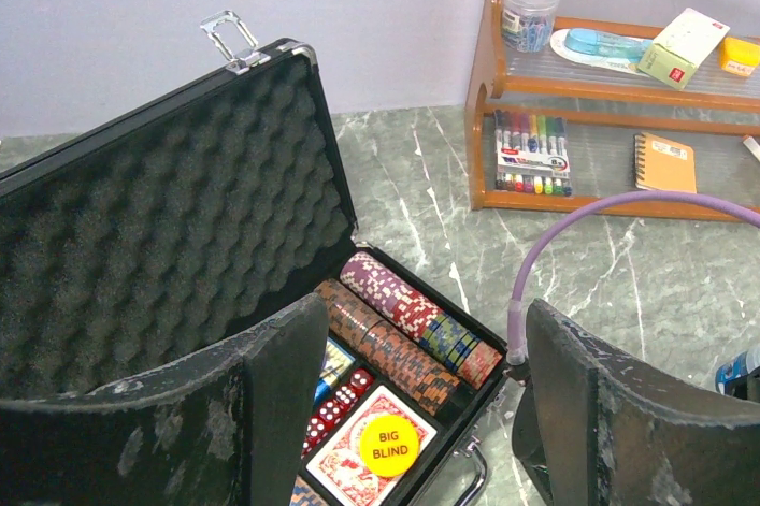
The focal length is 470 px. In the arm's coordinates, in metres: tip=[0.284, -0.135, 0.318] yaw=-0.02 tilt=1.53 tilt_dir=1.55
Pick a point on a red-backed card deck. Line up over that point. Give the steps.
Red-backed card deck: at (353, 483)
Where the gripper would land: (392, 480)
Gap right in the picture ≈ -0.031 m
Gap up in the picture ≈ -0.004 m
Picture right, in the arm's axes = (cos(yaw), sin(yaw)) = (cos(-0.02), sin(-0.02)) = (1.000, -0.020)
Picture up, in the arm's axes = (-sin(yaw), cos(yaw)) = (0.020, 1.000)
Move = gap right × picture right + gap up × picture up = -0.031 × (1.000, -0.020) + (-0.004) × (0.020, 1.000) = (-0.031, -0.003) m
Target = tip + move = (0.284, -0.135) + (-0.031, -0.003) = (0.253, -0.138) m
Distance to move = √((-0.031)² + (-0.003)²) = 0.031 m
Lined up already (within 0.02 m)? 0.031 ≥ 0.02, so no
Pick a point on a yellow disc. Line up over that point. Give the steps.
Yellow disc: at (390, 444)
Where the gripper would land: (392, 480)
Gap right in the picture ≈ -0.004 m
Gap up in the picture ≈ 0.026 m
Picture right, in the arm's axes = (cos(yaw), sin(yaw)) = (cos(-0.02), sin(-0.02)) = (1.000, -0.020)
Picture up, in the arm's axes = (-sin(yaw), cos(yaw)) = (0.020, 1.000)
Move = gap right × picture right + gap up × picture up = -0.004 × (1.000, -0.020) + 0.026 × (0.020, 1.000) = (-0.003, 0.026) m
Target = tip + move = (0.284, -0.135) + (-0.003, 0.026) = (0.281, -0.109) m
Distance to move = √((-0.003)² + 0.026²) = 0.026 m
Lined up already (within 0.02 m)? 0.026 ≥ 0.02, so no
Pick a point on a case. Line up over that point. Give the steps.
Case: at (175, 223)
Where the gripper would land: (392, 480)
Gap right in the picture ≈ -0.172 m
Gap up in the picture ≈ 0.138 m
Picture right, in the arm's axes = (cos(yaw), sin(yaw)) = (cos(-0.02), sin(-0.02)) = (1.000, -0.020)
Picture up, in the arm's axes = (-sin(yaw), cos(yaw)) = (0.020, 1.000)
Move = gap right × picture right + gap up × picture up = -0.172 × (1.000, -0.020) + 0.138 × (0.020, 1.000) = (-0.169, 0.141) m
Target = tip + move = (0.284, -0.135) + (-0.169, 0.141) = (0.115, 0.006) m
Distance to move = √((-0.169)² + 0.141²) = 0.220 m
Lined up already (within 0.02 m)? 0.220 ≥ 0.02, so no
